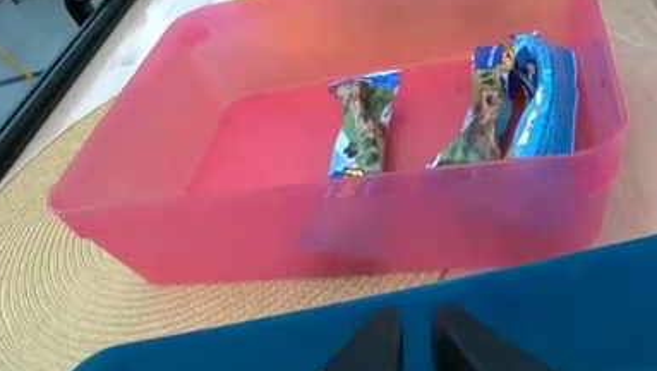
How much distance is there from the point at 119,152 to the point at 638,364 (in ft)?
0.867

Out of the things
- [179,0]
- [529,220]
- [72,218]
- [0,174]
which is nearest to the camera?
[529,220]

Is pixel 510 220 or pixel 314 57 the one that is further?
pixel 314 57

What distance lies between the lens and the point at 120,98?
319mm

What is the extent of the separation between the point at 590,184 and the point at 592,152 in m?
0.016

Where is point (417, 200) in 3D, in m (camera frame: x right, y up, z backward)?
(0.032, -0.006, -0.200)

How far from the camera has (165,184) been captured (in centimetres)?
33.3

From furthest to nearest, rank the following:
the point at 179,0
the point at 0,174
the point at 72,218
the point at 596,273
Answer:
the point at 179,0 → the point at 0,174 → the point at 72,218 → the point at 596,273

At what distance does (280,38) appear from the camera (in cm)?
35.4

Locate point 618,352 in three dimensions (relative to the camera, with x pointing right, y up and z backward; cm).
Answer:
(9.8, -5.6, -17.8)

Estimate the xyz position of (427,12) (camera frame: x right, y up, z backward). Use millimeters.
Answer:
(59, 101, -333)

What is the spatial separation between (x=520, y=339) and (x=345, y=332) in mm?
57

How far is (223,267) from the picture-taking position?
0.886 ft

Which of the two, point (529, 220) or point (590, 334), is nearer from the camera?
point (590, 334)

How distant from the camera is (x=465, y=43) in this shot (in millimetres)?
341

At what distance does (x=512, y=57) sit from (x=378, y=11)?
0.303 feet

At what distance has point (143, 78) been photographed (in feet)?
1.100

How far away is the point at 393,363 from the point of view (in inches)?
3.00

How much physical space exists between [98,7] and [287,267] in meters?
0.509

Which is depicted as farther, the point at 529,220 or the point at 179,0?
the point at 179,0

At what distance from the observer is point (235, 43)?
366 mm

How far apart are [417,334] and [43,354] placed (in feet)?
0.710

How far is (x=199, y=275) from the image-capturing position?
0.922 feet
